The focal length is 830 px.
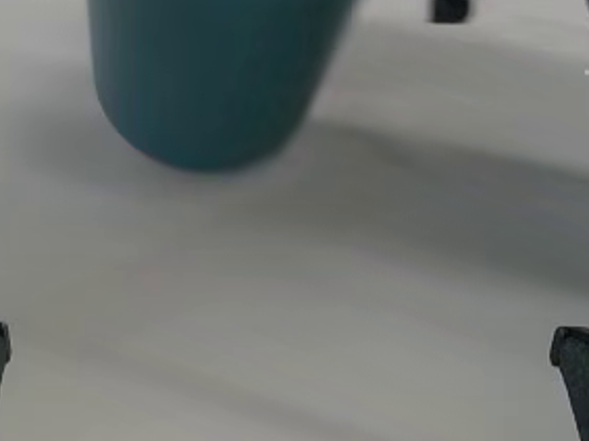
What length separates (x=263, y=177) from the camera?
10.97 inches

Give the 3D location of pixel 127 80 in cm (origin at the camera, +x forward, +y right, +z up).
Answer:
(25.5, -5.2, 4.3)

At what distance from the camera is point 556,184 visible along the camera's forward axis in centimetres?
30.7

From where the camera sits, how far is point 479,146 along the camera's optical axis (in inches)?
12.50

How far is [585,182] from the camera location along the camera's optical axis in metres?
0.31

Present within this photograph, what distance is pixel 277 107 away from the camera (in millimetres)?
260

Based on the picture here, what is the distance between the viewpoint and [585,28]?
447 millimetres

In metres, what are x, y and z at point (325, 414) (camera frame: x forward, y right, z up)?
(0.198, 0.007, -0.047)

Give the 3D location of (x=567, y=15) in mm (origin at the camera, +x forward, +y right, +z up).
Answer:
(456, 143, 108)

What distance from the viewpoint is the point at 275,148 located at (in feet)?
0.94

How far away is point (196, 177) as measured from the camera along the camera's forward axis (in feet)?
0.89

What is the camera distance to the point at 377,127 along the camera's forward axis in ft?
1.04
